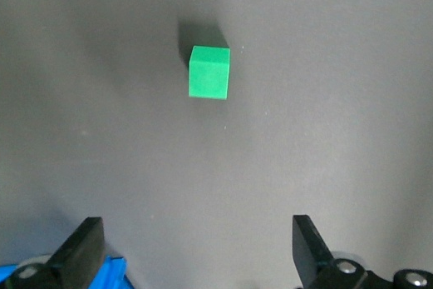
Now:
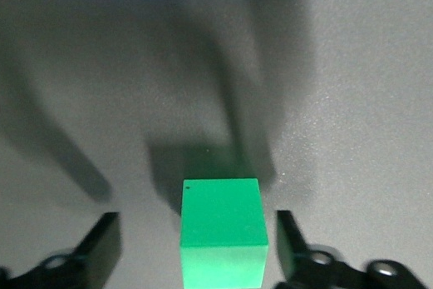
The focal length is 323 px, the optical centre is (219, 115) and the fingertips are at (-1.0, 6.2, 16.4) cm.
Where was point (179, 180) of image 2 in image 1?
[192, 44]
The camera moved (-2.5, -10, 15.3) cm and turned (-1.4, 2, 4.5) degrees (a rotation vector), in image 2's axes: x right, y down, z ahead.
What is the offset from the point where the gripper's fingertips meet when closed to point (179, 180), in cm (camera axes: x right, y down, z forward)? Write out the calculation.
Same point in image 1: (192, 44)
Lens distortion: small
With the camera's turn undone = (192, 44) rotated by (1.4, -2, -4.5) degrees = (175, 38)
Shift in y = 38 - 180 = -142 px
Pixels from centre = 38 - 115 = -77 px
Depth = (focal length × move down - pixels from centre × move ahead) / shift = (323 × (-10) - (-77) × 15.3) / (-142) = (-3230 - (-1178.1)) / (-142) = -2051.9 / (-142) = 14.5 cm
Right of the camera = (x - centre x) × depth / focal length = (179 - 219) × 14.5 / 323 = -1.8 cm
Down from the camera = (y - centre y) × depth / focal length = (180 - 115) × 14.5 / 323 = 2.9 cm
Offset = (right, down, depth) - fingertips = (-1.8, 2.9, 14.5) - (-1.0, 6.2, 16.4) = (-0.8, -3.3, -1.9) cm
Is that point where the fingertips would close? no
